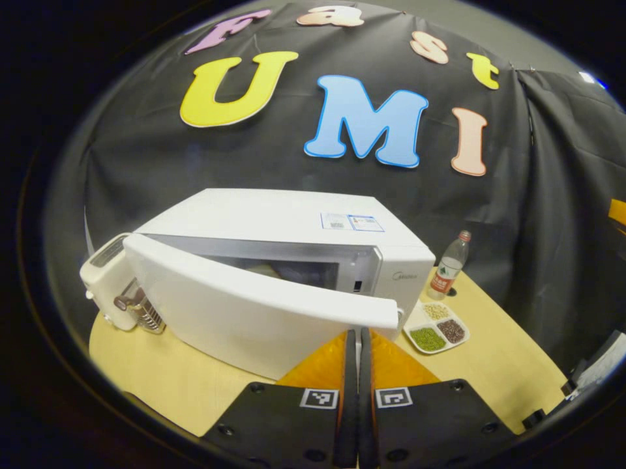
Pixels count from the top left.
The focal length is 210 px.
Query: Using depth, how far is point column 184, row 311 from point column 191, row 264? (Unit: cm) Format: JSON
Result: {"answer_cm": 7.5}
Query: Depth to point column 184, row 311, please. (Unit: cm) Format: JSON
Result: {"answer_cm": 18.8}
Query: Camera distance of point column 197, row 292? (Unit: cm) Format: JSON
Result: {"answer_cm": 16.3}
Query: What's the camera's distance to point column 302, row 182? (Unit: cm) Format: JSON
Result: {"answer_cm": 57.9}
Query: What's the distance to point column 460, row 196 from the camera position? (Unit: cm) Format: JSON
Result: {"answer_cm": 60.1}
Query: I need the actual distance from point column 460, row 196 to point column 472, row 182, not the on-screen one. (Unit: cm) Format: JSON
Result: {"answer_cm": 8.9}
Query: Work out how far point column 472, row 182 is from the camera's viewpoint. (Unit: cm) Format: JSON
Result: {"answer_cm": 57.9}
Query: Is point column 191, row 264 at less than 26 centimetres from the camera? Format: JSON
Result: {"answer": true}
